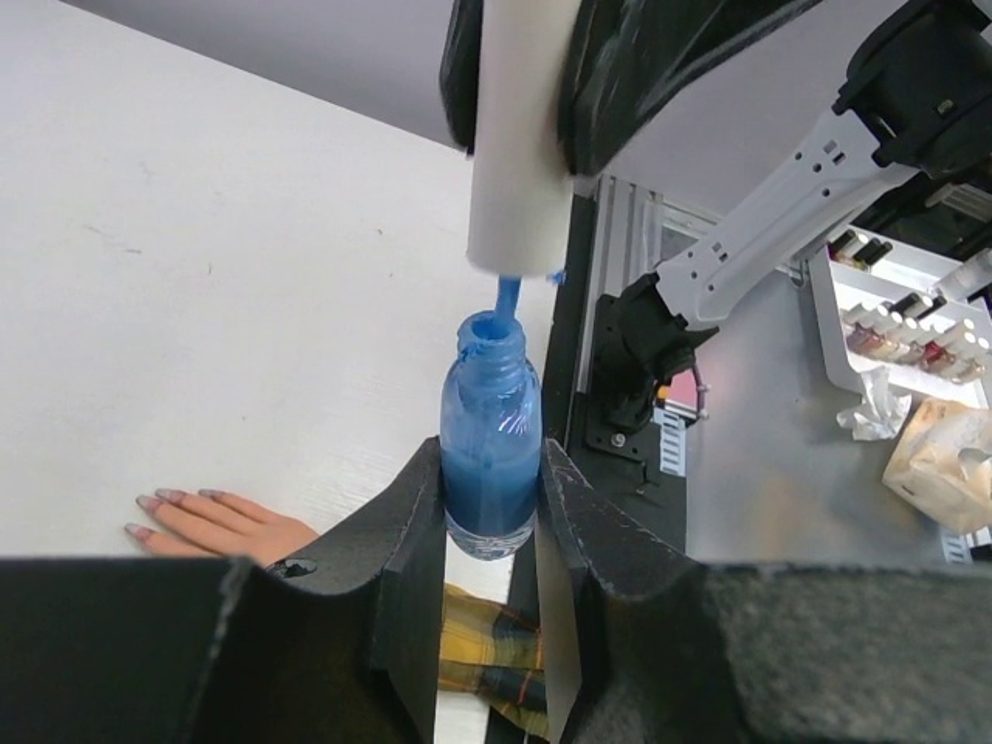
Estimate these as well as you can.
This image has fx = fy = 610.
Q: The small blue bottle width? Answer in cm.
A: Roughly 2.0 cm.
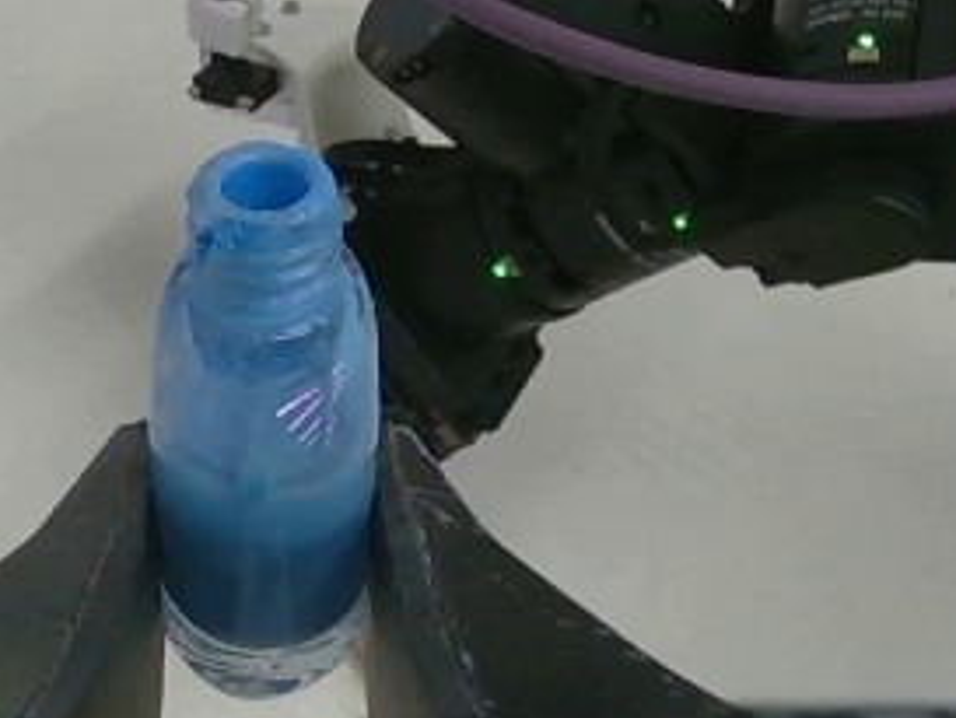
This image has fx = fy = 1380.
Q: The open blue bottle width? Answer in cm.
A: Roughly 1.9 cm.
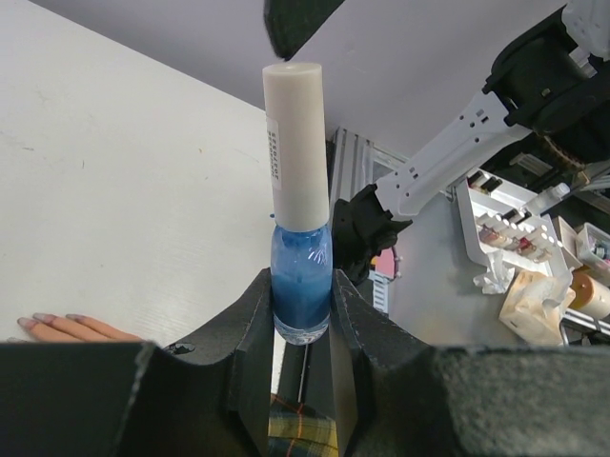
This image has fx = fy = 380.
Q: The white cap width? Answer in cm.
A: Roughly 1.5 cm.
